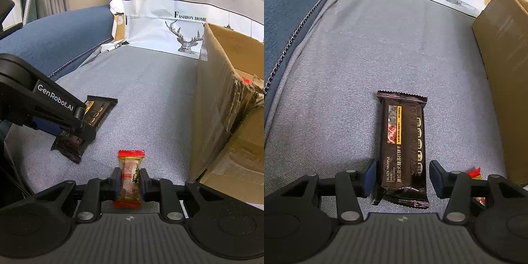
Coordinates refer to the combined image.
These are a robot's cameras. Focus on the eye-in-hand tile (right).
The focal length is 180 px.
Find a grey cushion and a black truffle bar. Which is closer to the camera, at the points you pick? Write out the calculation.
Grey cushion: pixel (365, 56), depth ~ 22.4 cm
Black truffle bar: pixel (403, 145), depth ~ 16.7 cm
Compare the depths: 16.7 < 22.4
Closer: black truffle bar
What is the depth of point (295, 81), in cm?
17.0
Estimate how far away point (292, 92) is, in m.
0.16
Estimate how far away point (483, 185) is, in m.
0.09
